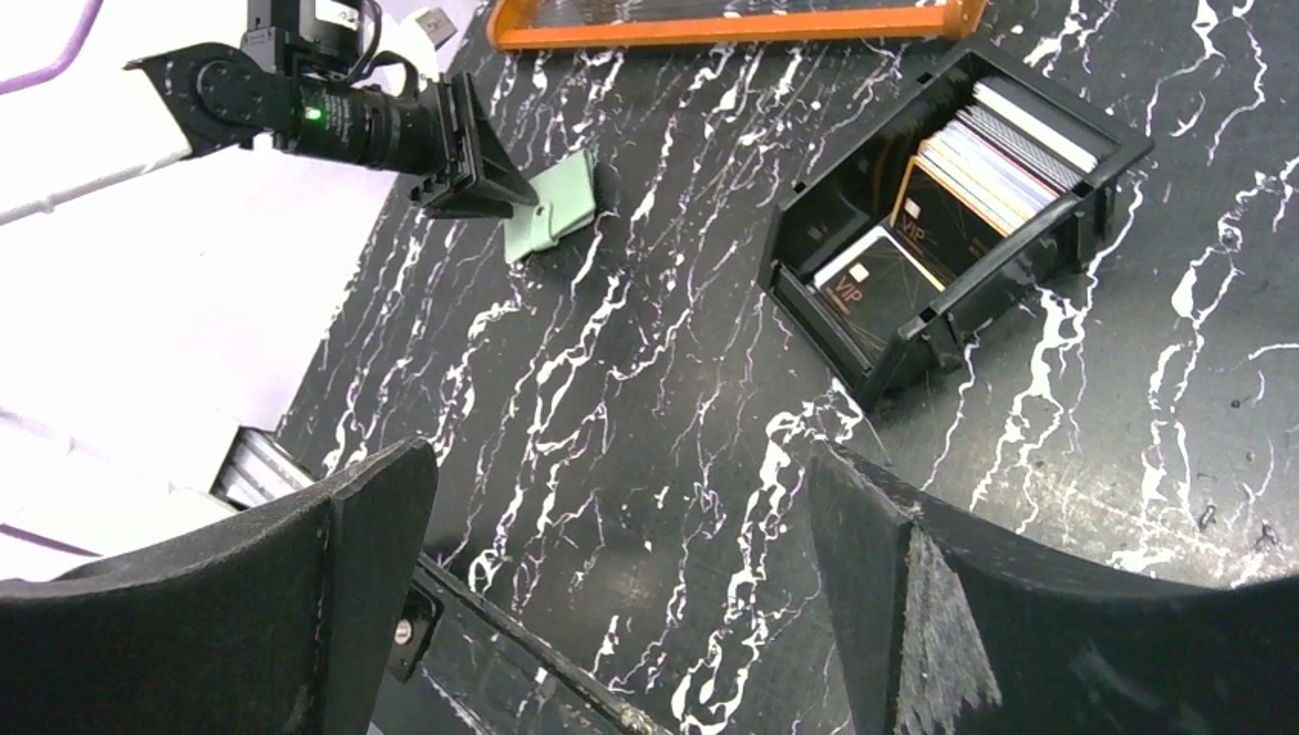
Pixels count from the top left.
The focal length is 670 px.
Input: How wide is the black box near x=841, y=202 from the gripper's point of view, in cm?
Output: 12.5 cm
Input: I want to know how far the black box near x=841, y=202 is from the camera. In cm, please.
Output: 41.3 cm
